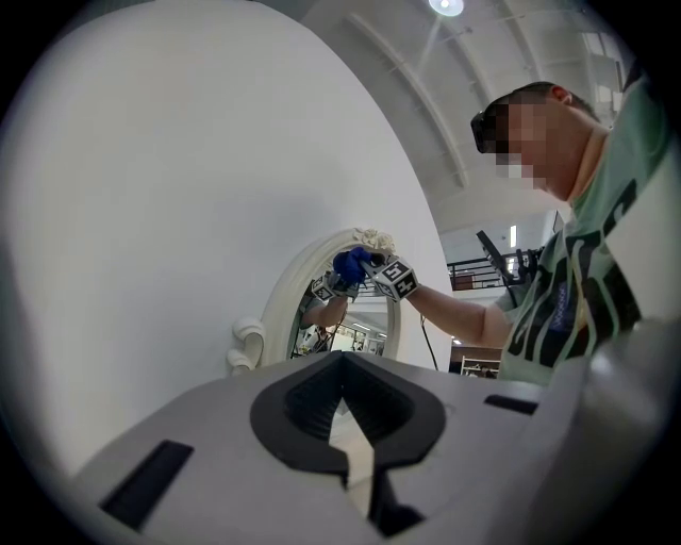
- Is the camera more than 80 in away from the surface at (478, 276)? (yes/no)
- Yes.
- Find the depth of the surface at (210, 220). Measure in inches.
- Roughly 9.6 in.
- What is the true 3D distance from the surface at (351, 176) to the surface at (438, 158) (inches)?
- Roughly 187.5 in.
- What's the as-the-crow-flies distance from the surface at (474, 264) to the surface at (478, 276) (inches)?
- Roughly 15.7 in.
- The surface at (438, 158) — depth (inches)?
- Roughly 135.2 in.
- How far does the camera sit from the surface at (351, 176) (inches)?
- Roughly 21.9 in.
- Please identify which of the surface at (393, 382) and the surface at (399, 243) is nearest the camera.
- The surface at (393, 382).
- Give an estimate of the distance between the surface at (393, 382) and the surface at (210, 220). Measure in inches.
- Roughly 14.1 in.
